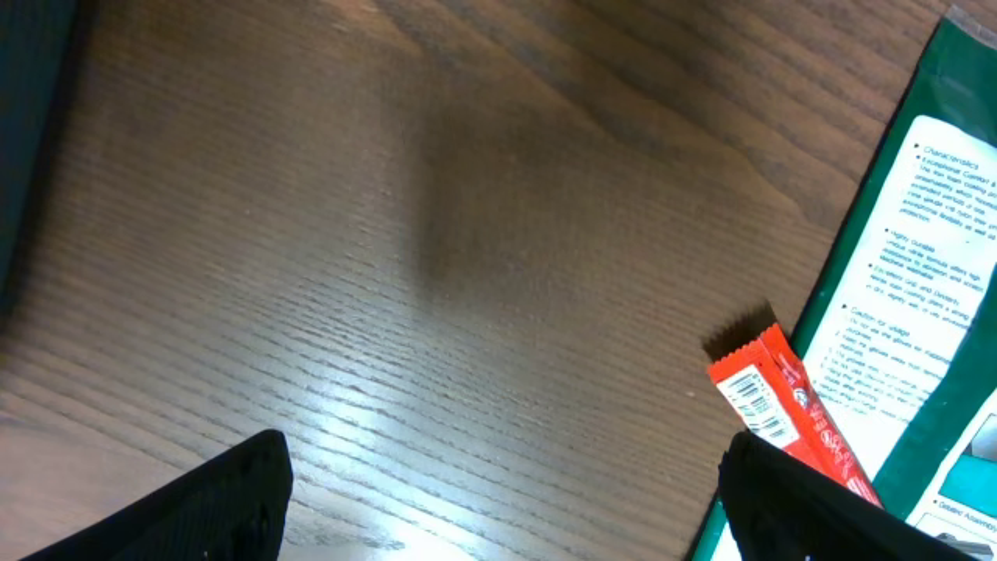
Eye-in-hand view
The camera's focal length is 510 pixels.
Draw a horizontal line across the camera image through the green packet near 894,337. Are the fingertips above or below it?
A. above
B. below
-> B
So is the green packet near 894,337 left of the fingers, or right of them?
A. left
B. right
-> B
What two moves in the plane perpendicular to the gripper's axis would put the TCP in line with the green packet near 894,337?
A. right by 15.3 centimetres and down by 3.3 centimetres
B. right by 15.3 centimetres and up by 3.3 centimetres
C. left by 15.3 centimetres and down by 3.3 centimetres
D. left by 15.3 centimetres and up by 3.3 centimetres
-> A
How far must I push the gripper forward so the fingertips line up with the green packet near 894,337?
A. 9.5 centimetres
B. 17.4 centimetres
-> A
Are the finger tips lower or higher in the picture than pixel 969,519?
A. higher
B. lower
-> A
